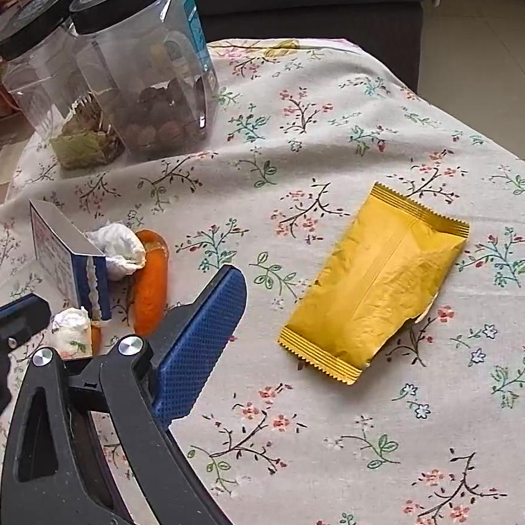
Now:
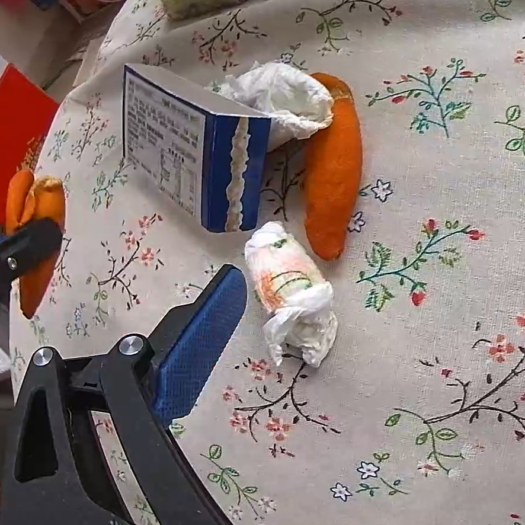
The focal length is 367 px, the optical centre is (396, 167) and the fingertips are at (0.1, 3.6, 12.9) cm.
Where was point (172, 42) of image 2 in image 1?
[62, 190]
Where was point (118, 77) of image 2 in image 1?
[27, 208]
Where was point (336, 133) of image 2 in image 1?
[149, 271]
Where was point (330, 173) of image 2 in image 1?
[144, 297]
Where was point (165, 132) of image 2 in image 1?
[55, 254]
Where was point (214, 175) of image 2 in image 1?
[80, 287]
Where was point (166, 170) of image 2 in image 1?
[59, 277]
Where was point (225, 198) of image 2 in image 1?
[89, 301]
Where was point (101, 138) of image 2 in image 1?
[15, 255]
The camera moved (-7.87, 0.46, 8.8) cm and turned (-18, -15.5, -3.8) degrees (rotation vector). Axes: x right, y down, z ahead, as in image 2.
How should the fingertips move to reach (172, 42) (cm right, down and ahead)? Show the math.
In image 1: (62, 190)
Lens distortion: too large to triangulate
Depth ≈ 20.4 cm
Right of the camera ≈ -15.2 cm
Down from the camera ≈ -8.5 cm
From the fingertips = (right, down, depth) - fingertips = (-15.2, -8.5, 20.4) - (0.1, 3.6, 12.9) = (-15.3, -12.1, 7.5) cm
Is that point where the fingertips would close? no
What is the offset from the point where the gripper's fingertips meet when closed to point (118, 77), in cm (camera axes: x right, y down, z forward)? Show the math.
In image 1: (27, 208)
Lens distortion: too large to triangulate
Depth ≈ 21.6 cm
Right of the camera ≈ -21.3 cm
Down from the camera ≈ -6.9 cm
From the fingertips = (right, down, depth) - fingertips = (-21.3, -6.9, 21.6) - (0.1, 3.6, 12.9) = (-21.4, -10.5, 8.7) cm
Is that point where the fingertips would close? no
